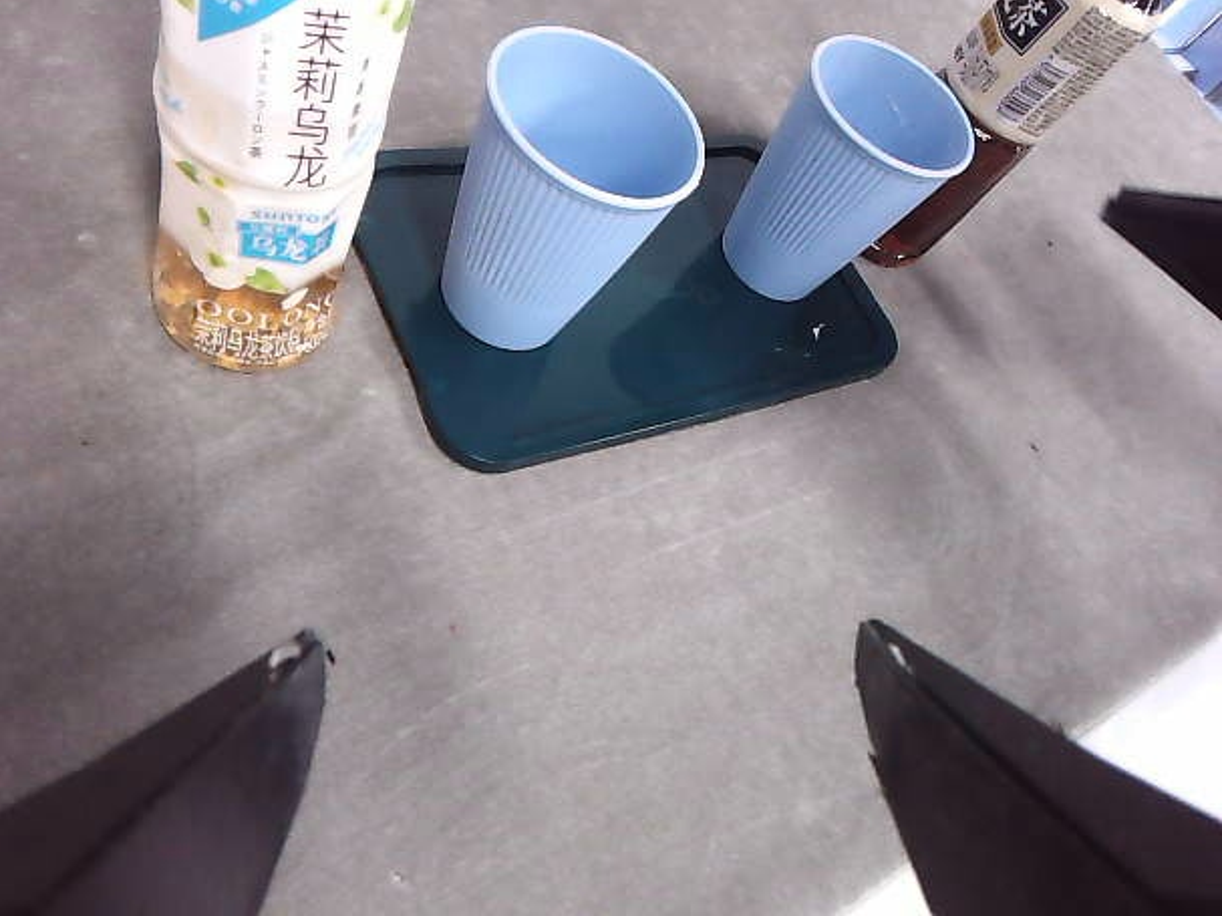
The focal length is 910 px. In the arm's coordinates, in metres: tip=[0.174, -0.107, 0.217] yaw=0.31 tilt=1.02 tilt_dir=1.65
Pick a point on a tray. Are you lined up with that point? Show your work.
Tray: at (679, 347)
Going straight down, the gripper lands at: (372, 894)
Error right in the picture ≈ 0.111 m
Error up in the picture ≈ 0.238 m
Picture right, in the arm's axes = (cos(yaw), sin(yaw)) = (cos(0.31), sin(0.31)) = (0.952, 0.305)
Picture up, in the arm's axes = (-sin(yaw), cos(yaw)) = (-0.305, 0.952)
Move = error right × picture right + error up × picture up = 0.111 × (0.952, 0.305) + 0.238 × (-0.305, 0.952) = (0.033, 0.260) m
New position = tip + move = (0.174, -0.107) + (0.033, 0.260) = (0.207, 0.153) m
Length of the move = √(0.033² + 0.260²) = 0.262 m
Lined up (within 0.02 m)? 0.262 ≥ 0.02, so no
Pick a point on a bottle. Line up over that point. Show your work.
Bottle: at (1076, 9)
Going straight down, the gripper lands at: (372, 894)
Error right in the picture ≈ 0.230 m
Error up in the picture ≈ 0.331 m
Picture right, in the arm's axes = (cos(yaw), sin(yaw)) = (cos(0.31), sin(0.31)) = (0.952, 0.305)
Picture up, in the arm's axes = (-sin(yaw), cos(yaw)) = (-0.305, 0.952)
Move = error right × picture right + error up × picture up = 0.230 × (0.952, 0.305) + 0.331 × (-0.305, 0.952) = (0.118, 0.385) m
New position = tip + move = (0.174, -0.107) + (0.118, 0.385) = (0.292, 0.278) m
Length of the move = √(0.118² + 0.385²) = 0.403 m
Lined up already (within 0.02 m)? 0.403 ≥ 0.02, so no
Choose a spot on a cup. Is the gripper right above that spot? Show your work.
Cup: at (588, 145)
Going straight down, the gripper lands at: (372, 894)
Error right in the picture ≈ 0.038 m
Error up in the picture ≈ 0.262 m
Picture right, in the arm's axes = (cos(yaw), sin(yaw)) = (cos(0.31), sin(0.31)) = (0.952, 0.305)
Picture up, in the arm's axes = (-sin(yaw), cos(yaw)) = (-0.305, 0.952)
Move = error right × picture right + error up × picture up = 0.038 × (0.952, 0.305) + 0.262 × (-0.305, 0.952) = (-0.044, 0.261) m
New position = tip + move = (0.174, -0.107) + (-0.044, 0.261) = (0.130, 0.154) m
Length of the move = √((-0.044)² + 0.261²) = 0.265 m
Lined up (within 0.02 m)? 0.265 ≥ 0.02, so no
